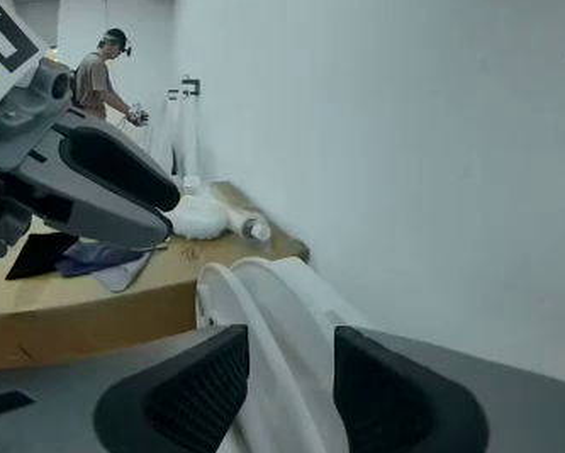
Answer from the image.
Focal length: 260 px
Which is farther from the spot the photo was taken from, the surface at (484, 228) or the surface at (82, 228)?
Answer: It would be the surface at (484, 228).
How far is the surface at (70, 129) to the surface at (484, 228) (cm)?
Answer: They're about 39.6 cm apart.
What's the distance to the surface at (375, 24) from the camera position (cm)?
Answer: Roughly 30.8 cm from the viewpoint.
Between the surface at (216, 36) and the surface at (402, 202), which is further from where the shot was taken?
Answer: the surface at (216, 36)
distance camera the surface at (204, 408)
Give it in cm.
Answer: 7.5 cm, roughly.
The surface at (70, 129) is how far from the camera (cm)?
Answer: Somewhere near 15.0 cm.
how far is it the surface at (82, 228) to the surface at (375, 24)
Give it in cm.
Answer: 43.8 cm or so.
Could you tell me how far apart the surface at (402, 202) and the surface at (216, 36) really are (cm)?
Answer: approx 119.3 cm
